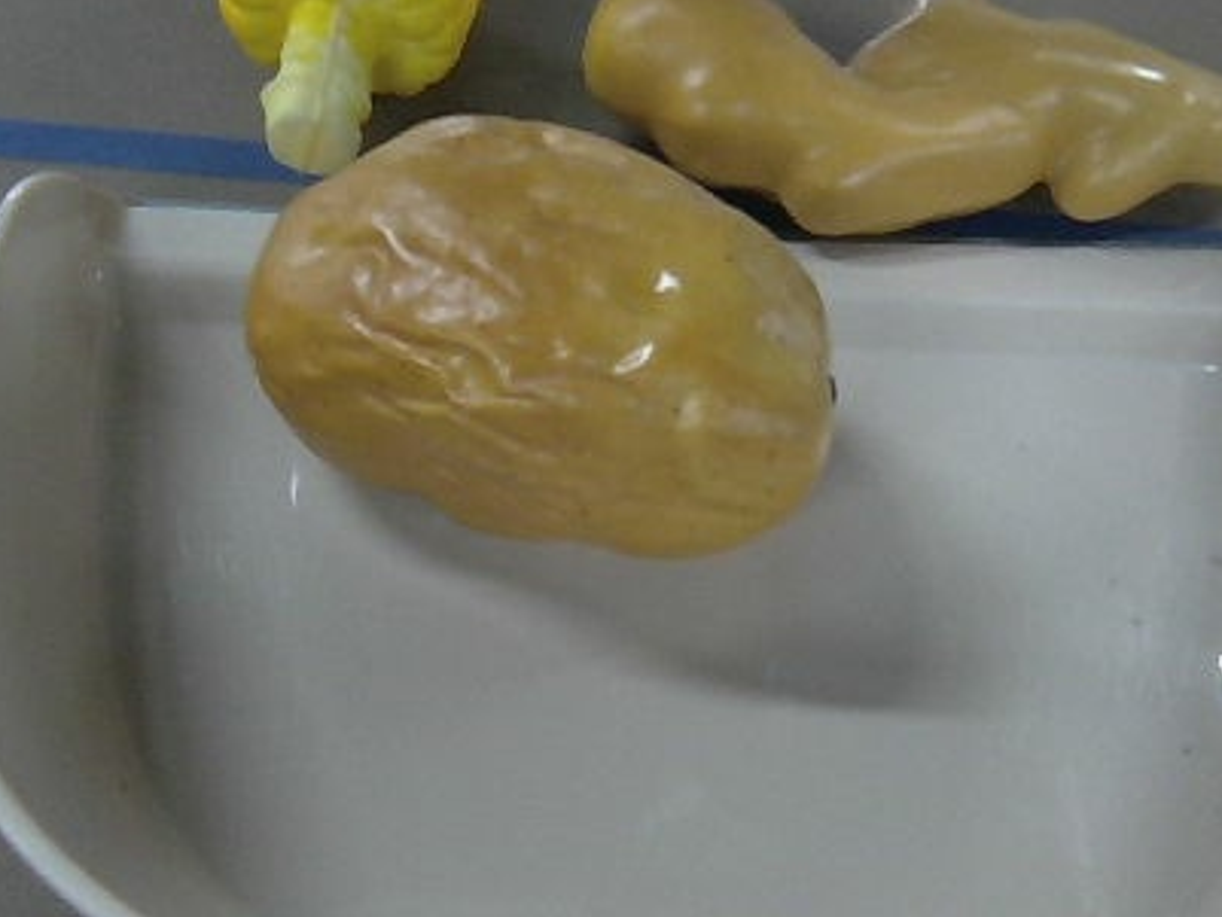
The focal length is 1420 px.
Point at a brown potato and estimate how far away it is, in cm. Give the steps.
Position in the image: (516, 324)
Edge pixels: (252, 290), (825, 372)
Apparent size = sqrt((825 - 252)^2 + (372 - 290)^2) = 579 px
Actual size ≈ 8.6 cm
Depth = focal length * actual size / apparent size = 1420 * 8.6 / 579 = 21.1 cm
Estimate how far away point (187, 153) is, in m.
0.28
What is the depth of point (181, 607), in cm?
23.3
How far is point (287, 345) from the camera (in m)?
0.21
